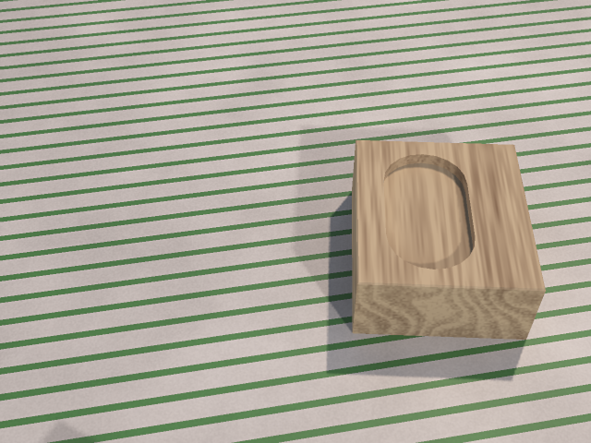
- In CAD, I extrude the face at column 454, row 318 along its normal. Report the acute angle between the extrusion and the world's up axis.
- 90 deg.
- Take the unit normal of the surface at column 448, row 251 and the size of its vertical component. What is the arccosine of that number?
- 0 deg.
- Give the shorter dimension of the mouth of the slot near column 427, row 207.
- 3 cm.
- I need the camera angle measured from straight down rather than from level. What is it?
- 42 deg.
